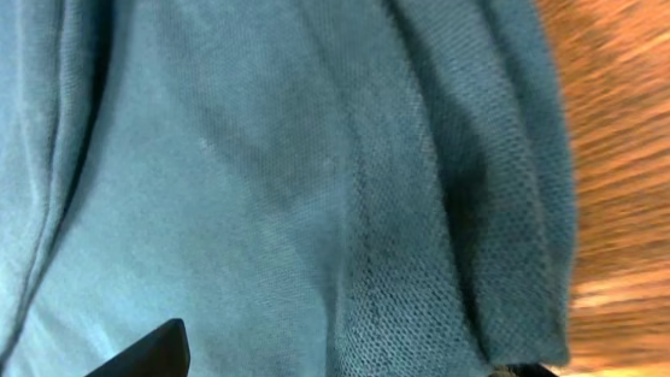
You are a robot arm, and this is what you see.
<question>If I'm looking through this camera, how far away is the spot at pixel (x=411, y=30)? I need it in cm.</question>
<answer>roughly 7.7 cm</answer>
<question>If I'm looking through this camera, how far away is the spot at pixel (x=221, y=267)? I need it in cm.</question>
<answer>roughly 12.6 cm</answer>
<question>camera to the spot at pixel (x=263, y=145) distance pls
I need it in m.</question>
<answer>roughly 0.103 m</answer>
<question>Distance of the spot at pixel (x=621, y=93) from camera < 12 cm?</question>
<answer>yes</answer>
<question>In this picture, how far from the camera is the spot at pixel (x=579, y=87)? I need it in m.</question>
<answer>roughly 0.067 m</answer>
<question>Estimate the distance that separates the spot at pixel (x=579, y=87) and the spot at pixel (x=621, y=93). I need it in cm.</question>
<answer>roughly 0.6 cm</answer>
